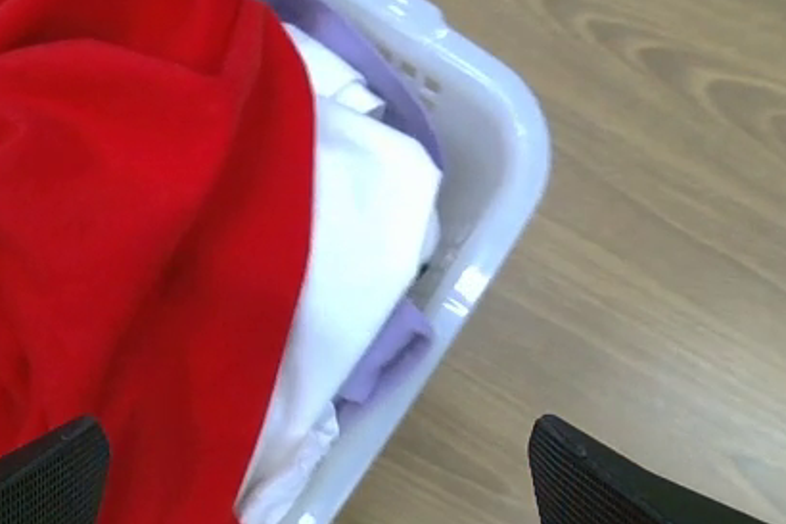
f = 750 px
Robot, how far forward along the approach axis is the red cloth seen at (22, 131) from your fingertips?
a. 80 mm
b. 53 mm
a. 80 mm
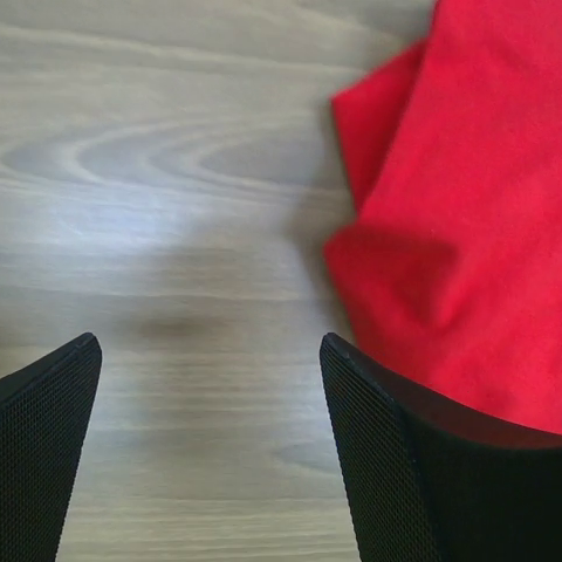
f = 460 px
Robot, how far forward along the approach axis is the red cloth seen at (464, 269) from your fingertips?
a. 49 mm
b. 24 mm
a. 49 mm
